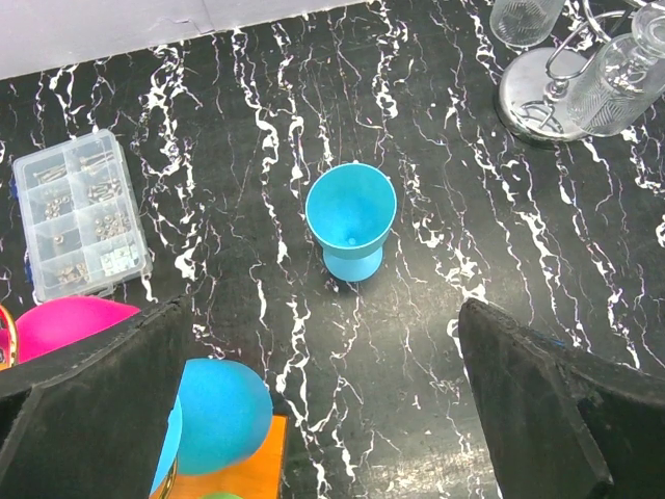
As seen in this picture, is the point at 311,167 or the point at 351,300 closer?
the point at 351,300

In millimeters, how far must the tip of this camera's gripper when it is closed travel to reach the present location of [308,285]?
414

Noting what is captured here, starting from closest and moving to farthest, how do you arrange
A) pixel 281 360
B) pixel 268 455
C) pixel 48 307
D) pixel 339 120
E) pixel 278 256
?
pixel 48 307, pixel 268 455, pixel 281 360, pixel 278 256, pixel 339 120

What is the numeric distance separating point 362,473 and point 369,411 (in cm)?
6.8

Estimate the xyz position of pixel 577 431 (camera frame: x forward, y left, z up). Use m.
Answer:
(0.079, -0.044, -0.032)

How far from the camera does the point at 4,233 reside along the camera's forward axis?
0.60m

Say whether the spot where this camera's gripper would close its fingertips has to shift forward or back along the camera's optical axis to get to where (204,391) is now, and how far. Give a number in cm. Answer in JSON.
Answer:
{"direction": "forward", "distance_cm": 14.1}

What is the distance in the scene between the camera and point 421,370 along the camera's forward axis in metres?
0.53

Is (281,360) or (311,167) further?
(311,167)

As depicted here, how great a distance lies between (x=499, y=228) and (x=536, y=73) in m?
0.22

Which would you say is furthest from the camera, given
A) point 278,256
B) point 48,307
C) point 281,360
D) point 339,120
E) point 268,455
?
point 339,120

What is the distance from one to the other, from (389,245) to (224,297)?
216mm

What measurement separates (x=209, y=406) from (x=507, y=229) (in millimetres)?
430

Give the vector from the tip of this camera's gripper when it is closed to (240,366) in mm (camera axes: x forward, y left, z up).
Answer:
(197, 68, -71)

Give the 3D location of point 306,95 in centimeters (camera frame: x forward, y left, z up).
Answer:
(63.5, 3.8, 21.7)

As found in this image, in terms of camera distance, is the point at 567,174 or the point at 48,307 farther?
the point at 567,174

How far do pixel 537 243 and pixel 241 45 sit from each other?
500 mm

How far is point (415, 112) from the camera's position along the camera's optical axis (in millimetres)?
619

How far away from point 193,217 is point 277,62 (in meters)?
0.26

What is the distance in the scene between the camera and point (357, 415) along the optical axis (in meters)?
0.52

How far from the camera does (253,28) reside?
67.0 centimetres

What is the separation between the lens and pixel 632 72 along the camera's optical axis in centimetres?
39.2

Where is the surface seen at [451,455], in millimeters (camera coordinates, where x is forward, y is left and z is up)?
(501, -134, -232)

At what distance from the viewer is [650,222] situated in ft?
1.84

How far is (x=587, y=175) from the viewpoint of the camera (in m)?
0.58

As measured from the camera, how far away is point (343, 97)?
63.0cm

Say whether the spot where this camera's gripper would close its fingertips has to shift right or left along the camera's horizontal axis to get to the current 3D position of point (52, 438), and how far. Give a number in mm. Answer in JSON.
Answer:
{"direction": "left", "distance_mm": 44}
